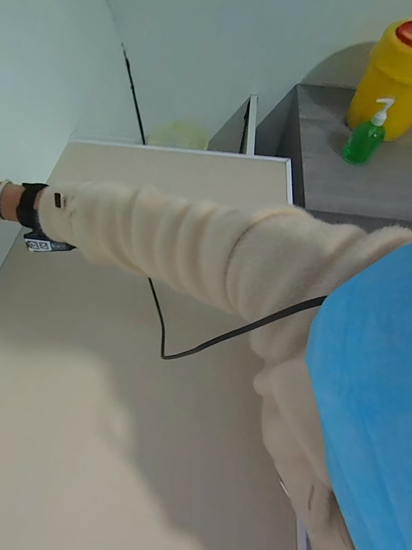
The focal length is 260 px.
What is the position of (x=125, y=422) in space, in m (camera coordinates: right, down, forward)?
(-0.132, 0.240, 0.426)

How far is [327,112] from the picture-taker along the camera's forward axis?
2.741 ft

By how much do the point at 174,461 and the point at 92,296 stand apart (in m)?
0.44

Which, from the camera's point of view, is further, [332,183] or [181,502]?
[332,183]

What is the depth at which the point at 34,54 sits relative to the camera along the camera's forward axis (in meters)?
0.83

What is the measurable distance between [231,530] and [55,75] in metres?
1.29

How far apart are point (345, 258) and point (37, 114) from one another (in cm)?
122.8

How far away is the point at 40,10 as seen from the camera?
0.72 meters

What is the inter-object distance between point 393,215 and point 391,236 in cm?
62.4

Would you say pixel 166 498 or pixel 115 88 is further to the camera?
pixel 115 88

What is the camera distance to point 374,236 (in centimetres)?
19.4

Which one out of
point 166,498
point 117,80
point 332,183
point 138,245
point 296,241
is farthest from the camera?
point 117,80

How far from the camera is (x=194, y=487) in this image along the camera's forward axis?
1.280 feet

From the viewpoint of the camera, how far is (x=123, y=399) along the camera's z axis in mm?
447

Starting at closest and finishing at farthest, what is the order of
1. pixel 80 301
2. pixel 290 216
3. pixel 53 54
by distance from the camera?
1. pixel 290 216
2. pixel 80 301
3. pixel 53 54

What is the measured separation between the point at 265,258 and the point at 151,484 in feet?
1.26

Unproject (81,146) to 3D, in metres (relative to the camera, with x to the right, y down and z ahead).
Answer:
(-0.317, -0.328, 0.668)

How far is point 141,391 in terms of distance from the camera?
456 millimetres

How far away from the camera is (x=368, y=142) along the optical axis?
0.71m

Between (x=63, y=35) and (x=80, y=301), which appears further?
(x=63, y=35)

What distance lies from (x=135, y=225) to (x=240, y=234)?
0.427ft

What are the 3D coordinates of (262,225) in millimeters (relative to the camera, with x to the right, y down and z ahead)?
(49, -44, 228)

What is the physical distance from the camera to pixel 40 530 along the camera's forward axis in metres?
0.41
